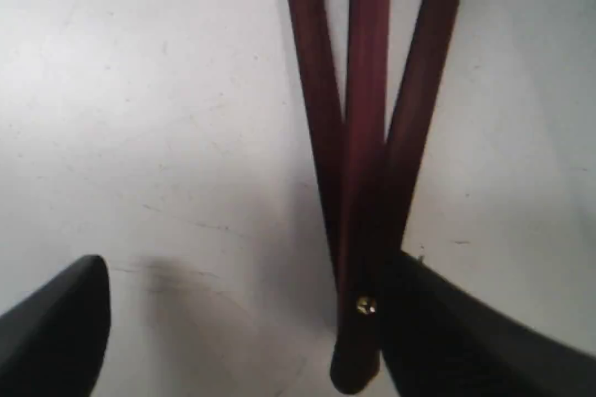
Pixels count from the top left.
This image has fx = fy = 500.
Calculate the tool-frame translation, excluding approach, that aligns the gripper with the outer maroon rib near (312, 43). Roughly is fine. 0.02 m right, 0.05 m up
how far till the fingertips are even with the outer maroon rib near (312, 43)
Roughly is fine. approximately 0.05 m
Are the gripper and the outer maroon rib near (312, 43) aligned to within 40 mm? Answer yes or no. no
